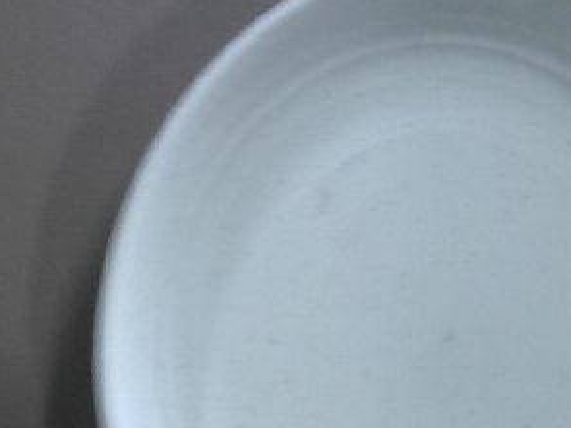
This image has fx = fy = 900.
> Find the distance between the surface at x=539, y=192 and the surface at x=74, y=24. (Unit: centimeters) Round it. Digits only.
14
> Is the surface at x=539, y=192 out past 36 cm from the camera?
No
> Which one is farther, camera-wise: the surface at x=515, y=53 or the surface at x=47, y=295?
surface at x=515, y=53
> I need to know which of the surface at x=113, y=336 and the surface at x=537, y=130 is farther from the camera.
surface at x=537, y=130
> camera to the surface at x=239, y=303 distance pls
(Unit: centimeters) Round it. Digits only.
24
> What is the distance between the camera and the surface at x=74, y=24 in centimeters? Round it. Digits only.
24
